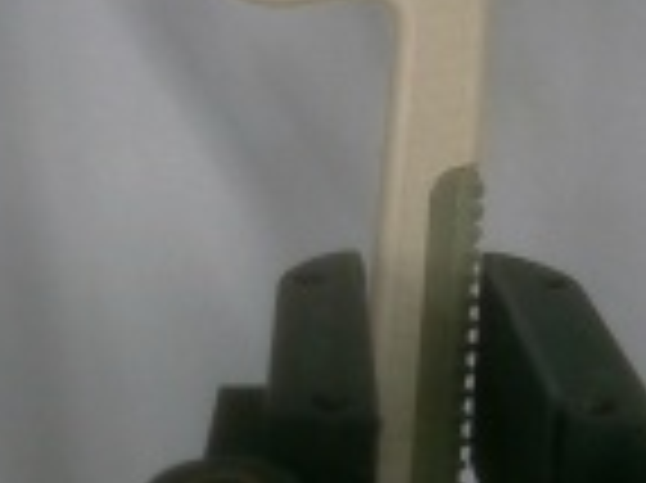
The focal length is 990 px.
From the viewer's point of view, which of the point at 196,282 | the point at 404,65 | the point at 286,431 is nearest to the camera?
the point at 286,431

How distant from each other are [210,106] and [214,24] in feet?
0.041

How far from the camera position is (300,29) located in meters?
0.151

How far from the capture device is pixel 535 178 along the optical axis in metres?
0.150

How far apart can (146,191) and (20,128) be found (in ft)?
0.070

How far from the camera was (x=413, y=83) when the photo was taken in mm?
98

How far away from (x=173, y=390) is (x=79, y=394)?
14 mm

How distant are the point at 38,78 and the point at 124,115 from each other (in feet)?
0.046

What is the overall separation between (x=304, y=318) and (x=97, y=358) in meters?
0.068

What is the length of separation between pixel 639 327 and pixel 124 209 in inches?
3.14

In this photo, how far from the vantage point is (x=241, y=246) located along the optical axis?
14.8 centimetres

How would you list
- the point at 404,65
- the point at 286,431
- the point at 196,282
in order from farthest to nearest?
the point at 196,282 > the point at 404,65 > the point at 286,431

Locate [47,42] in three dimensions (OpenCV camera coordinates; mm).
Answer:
(-42, -30, 150)

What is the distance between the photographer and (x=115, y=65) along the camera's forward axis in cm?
15.0

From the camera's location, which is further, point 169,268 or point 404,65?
point 169,268

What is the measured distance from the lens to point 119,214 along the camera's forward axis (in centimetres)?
14.8

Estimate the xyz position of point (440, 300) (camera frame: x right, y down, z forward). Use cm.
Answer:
(1.1, 0.6, 9.4)

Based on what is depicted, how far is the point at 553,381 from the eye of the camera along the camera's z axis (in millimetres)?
76

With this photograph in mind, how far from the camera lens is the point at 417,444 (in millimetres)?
93

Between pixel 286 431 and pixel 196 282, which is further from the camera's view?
pixel 196 282

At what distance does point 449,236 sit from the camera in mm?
95

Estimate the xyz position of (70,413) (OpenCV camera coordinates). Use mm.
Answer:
(-37, 25, 145)

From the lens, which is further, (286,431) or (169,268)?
(169,268)
